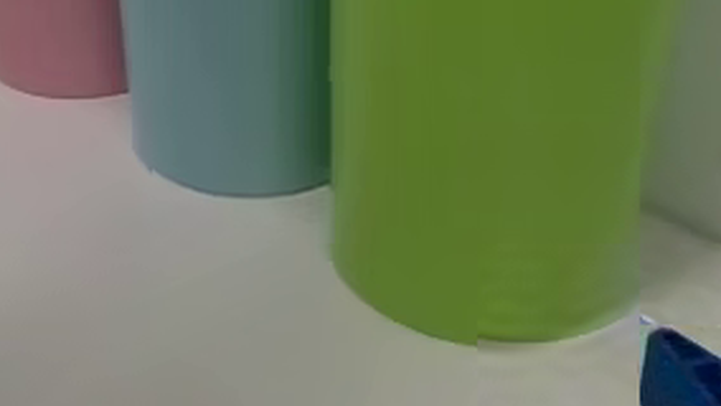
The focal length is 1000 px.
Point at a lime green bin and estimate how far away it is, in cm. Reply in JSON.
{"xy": [503, 11], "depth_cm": 38.5}
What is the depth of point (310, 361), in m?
0.456
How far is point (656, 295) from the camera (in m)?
0.493
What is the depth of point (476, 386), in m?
0.441
